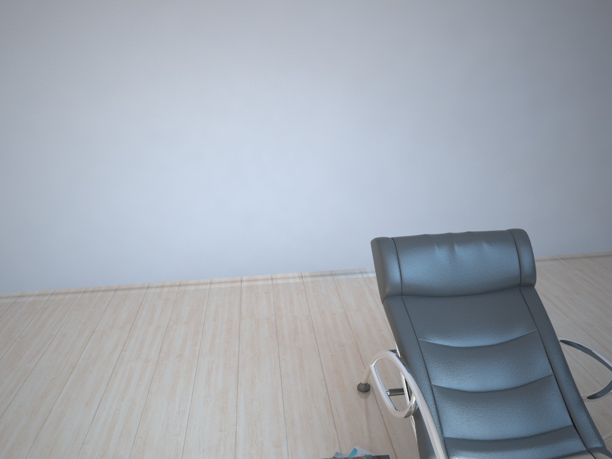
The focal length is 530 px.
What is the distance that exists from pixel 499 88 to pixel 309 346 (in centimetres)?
242

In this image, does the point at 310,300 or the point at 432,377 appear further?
the point at 310,300

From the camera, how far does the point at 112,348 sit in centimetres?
343

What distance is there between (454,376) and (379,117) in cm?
234

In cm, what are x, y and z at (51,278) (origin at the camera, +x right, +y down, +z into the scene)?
(-200, 38, 417)

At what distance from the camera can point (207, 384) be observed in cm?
304

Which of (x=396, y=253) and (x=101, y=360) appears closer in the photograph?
(x=396, y=253)

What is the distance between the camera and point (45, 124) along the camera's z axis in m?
3.79

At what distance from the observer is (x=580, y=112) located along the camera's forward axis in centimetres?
415

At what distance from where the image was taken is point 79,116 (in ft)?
12.4

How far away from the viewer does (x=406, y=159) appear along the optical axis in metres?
4.14

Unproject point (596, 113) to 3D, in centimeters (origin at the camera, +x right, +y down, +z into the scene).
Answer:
(228, -91, 417)

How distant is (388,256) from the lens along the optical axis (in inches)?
95.1

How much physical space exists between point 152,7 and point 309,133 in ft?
4.55

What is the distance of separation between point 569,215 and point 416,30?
6.64ft

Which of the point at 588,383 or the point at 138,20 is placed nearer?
the point at 588,383

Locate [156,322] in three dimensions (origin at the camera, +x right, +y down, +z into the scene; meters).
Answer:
(-1.05, 0.66, 3.74)

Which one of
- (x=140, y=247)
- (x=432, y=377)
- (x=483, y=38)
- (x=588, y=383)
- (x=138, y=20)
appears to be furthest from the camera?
(x=140, y=247)

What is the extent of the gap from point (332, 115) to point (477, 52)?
3.82 ft

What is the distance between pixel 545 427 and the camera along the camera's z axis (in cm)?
206

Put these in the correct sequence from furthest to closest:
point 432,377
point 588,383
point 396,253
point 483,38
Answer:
point 483,38 → point 588,383 → point 396,253 → point 432,377

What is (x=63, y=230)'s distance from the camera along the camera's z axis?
4.06 meters

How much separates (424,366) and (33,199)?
3183 mm
